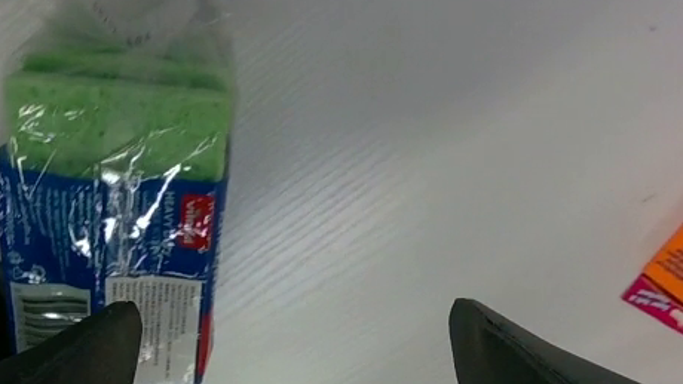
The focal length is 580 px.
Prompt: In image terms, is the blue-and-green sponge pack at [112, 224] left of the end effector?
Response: yes

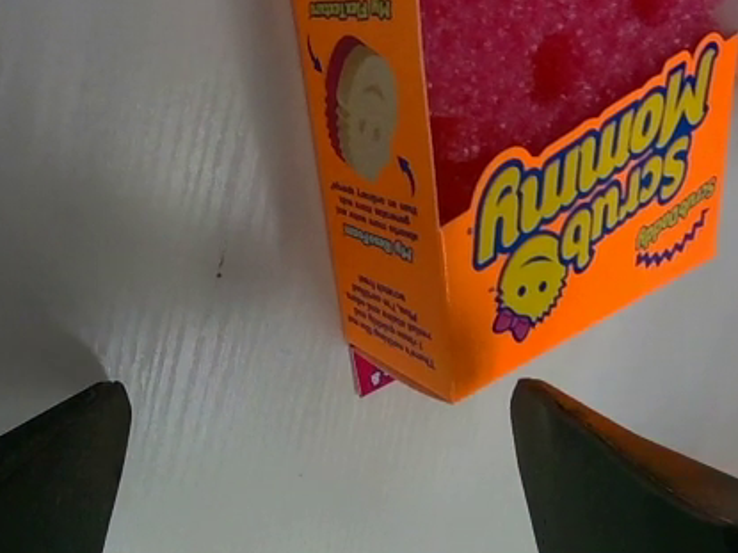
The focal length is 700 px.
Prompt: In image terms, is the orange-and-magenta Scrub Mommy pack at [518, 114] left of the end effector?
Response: no

